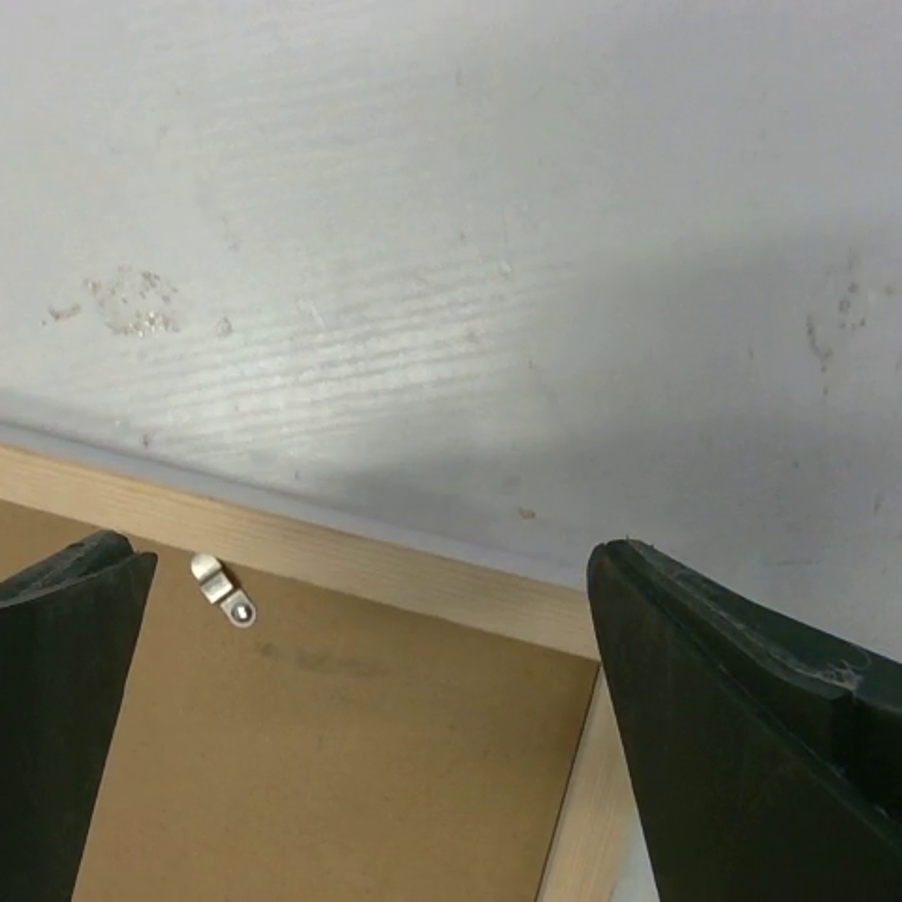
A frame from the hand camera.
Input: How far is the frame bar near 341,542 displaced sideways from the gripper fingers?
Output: 0.006 m to the left
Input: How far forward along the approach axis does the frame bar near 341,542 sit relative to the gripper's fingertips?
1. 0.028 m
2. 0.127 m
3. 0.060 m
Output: 1. 0.028 m
